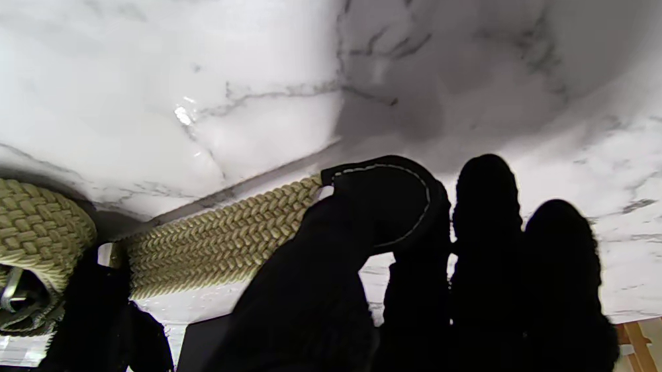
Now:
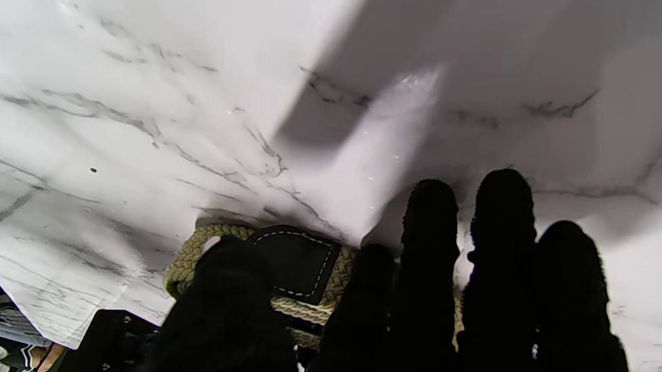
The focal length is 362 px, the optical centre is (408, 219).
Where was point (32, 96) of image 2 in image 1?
out of view
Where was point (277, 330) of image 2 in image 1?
on the gripper
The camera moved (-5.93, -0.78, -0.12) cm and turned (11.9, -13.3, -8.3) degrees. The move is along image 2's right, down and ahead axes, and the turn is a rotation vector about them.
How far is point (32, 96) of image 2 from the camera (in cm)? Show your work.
Match in image 1: out of view, so can't triangulate
Depth by eye ≈ 14.1 cm
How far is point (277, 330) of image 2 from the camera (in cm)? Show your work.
Match in image 1: it moves with the camera, so can't triangulate
Depth by eye ≈ 8.1 cm
